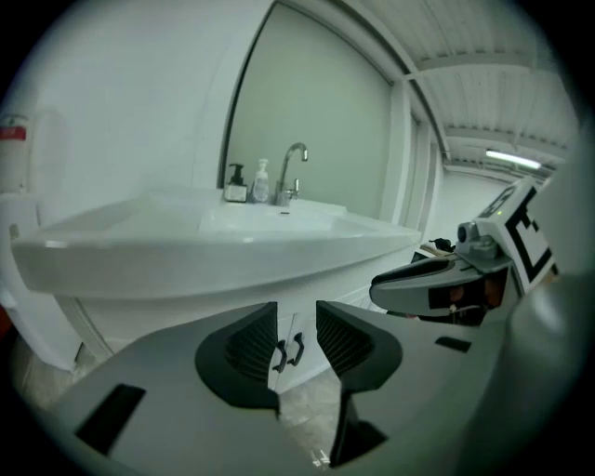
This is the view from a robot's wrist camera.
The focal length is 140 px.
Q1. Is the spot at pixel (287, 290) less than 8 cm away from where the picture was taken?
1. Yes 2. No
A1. 2.

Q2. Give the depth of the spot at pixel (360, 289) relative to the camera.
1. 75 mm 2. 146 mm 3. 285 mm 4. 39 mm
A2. 3.

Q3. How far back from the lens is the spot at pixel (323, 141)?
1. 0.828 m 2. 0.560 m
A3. 1.

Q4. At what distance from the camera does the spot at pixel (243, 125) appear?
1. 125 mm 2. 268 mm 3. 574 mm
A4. 3.

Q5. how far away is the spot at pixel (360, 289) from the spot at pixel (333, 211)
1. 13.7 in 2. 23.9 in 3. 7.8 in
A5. 2.

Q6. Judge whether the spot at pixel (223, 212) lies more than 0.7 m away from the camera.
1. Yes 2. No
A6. 2.

